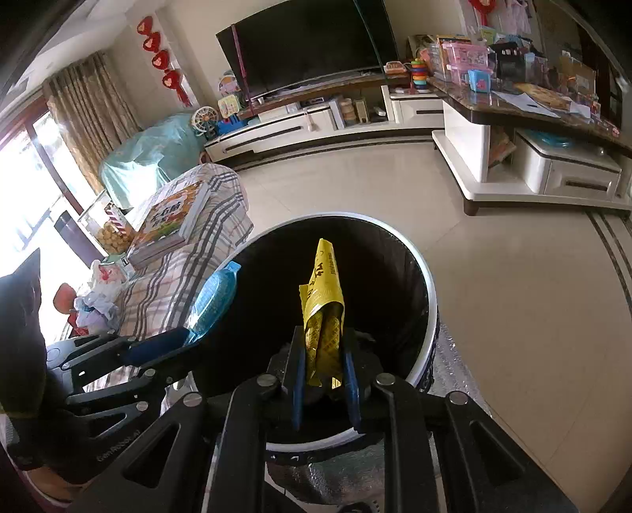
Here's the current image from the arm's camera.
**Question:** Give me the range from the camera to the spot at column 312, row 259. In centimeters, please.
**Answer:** 24.5 centimeters.

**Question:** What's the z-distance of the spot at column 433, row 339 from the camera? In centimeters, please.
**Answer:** 12.0 centimeters.

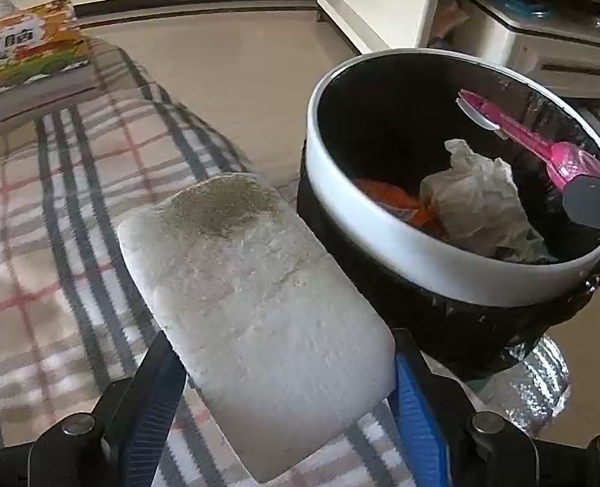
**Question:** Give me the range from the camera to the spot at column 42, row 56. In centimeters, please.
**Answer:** 26.0 centimeters.

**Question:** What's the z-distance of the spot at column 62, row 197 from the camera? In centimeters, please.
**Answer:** 19.8 centimeters.

